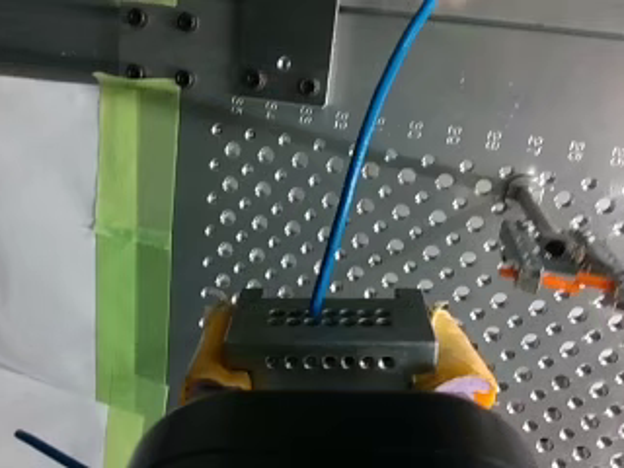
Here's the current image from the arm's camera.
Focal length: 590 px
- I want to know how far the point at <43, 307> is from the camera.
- 39.5 centimetres
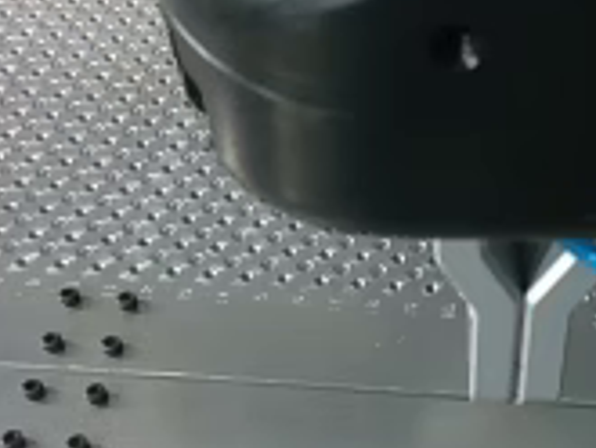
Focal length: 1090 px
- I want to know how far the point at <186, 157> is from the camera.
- 66.8 centimetres
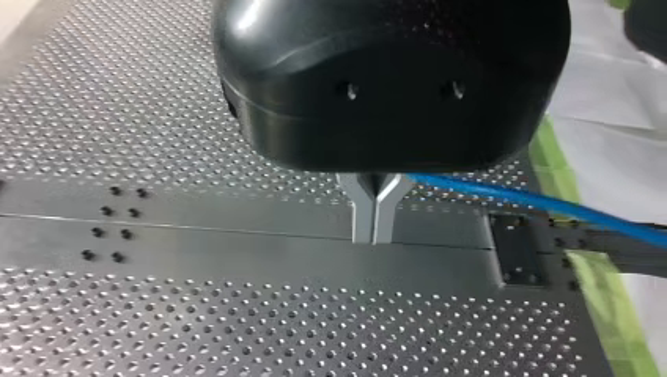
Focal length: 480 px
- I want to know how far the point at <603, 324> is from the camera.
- 51.3 centimetres
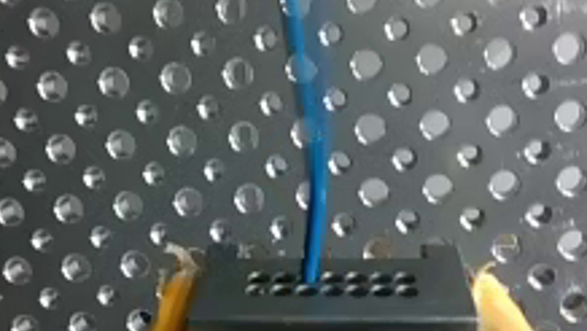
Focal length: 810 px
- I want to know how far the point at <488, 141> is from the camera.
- 24.6 centimetres
